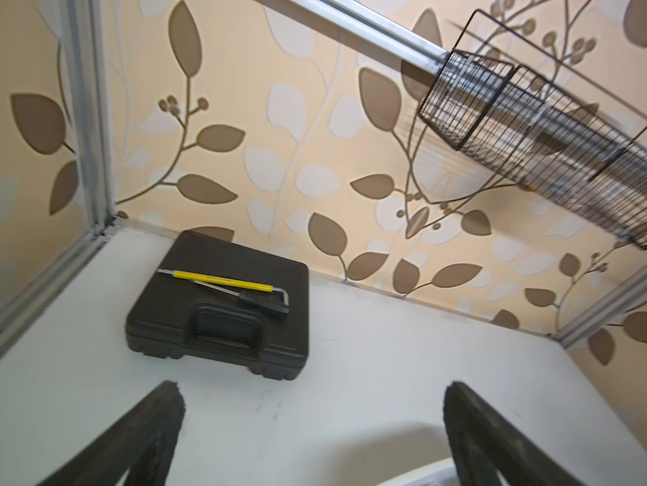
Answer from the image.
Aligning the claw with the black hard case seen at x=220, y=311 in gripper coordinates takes 12.7 cm left and 15.8 cm down.
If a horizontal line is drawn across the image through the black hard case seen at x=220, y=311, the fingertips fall below it.
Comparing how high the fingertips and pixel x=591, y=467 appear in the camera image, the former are higher.
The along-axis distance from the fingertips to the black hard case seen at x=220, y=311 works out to 22.9 cm.
